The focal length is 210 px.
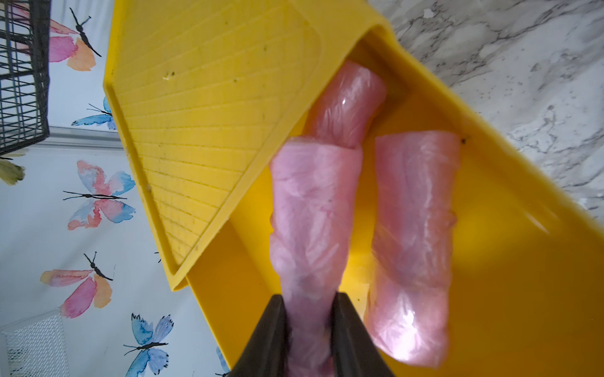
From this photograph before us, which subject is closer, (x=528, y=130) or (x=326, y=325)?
(x=326, y=325)

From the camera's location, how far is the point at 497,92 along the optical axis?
0.207m

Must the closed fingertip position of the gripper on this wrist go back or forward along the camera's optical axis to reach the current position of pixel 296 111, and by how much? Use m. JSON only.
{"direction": "back", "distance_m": 0.022}

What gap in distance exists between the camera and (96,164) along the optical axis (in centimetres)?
49.1

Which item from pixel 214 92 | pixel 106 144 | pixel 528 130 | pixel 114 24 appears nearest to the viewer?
pixel 214 92

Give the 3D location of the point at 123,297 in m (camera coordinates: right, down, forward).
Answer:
(-0.407, 0.233, 0.477)

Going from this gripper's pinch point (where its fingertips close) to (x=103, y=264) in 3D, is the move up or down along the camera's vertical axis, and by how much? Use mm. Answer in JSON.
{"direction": "down", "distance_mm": 110}

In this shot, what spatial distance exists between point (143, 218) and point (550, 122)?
0.729m

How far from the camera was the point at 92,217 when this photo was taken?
1.541 ft

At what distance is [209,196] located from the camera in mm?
114

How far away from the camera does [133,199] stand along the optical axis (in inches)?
20.88

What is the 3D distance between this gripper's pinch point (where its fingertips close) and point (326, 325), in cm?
2.0

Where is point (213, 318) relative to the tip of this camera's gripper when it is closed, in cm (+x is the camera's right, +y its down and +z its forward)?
(-6.5, 3.7, 5.6)

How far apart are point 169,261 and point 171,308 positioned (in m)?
0.514

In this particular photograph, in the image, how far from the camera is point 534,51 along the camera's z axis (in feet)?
0.624

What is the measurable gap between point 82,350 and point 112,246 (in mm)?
185

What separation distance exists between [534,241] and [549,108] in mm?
176

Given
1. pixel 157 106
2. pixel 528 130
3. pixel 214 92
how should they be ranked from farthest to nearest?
1. pixel 528 130
2. pixel 157 106
3. pixel 214 92

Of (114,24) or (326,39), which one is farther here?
(114,24)

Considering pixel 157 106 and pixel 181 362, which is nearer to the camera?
pixel 157 106

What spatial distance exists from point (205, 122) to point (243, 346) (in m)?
0.145

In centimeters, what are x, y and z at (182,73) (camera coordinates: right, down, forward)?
(-7.1, -6.2, 12.4)

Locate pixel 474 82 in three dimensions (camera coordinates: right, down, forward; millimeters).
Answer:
(175, -101, 216)

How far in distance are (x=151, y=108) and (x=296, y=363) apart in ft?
0.575

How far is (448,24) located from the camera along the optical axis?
0.226 m

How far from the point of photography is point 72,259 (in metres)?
0.433

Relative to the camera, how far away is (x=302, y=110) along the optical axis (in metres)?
0.071
